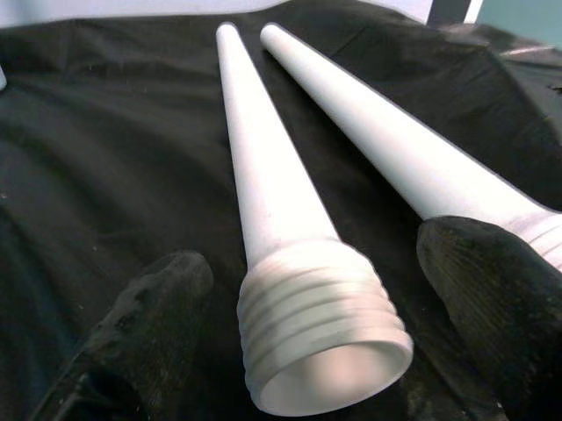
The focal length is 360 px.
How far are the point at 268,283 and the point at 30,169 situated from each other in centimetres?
16.6

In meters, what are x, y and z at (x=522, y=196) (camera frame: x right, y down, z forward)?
(0.092, -0.004, 0.135)

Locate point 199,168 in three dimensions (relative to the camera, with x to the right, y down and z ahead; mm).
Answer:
(-46, -21, 200)

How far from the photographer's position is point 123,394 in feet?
0.191

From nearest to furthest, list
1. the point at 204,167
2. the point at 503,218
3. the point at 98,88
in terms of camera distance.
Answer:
the point at 503,218 → the point at 204,167 → the point at 98,88

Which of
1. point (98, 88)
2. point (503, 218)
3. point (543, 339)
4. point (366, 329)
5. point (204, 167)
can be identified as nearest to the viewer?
point (543, 339)

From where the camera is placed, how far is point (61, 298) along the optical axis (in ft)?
0.427

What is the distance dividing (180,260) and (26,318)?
7.4 cm

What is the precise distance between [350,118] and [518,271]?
14.1cm

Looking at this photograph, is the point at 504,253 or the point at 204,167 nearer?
the point at 504,253

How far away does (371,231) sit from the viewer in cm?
17.0

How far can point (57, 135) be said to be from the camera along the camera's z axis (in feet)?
0.722

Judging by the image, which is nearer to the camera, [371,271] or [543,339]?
[543,339]

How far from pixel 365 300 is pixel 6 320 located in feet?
0.398

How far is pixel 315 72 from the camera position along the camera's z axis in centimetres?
24.7

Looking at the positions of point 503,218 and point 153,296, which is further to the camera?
point 503,218

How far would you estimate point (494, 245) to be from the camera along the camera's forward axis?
7.4 cm

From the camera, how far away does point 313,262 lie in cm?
10.3

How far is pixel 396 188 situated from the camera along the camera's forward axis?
16.4cm

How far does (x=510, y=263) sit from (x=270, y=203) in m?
0.086

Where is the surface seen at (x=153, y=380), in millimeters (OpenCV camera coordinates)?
(-24, 32, 65)

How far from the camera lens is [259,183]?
5.79 inches

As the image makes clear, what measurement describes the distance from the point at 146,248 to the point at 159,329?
0.090 metres
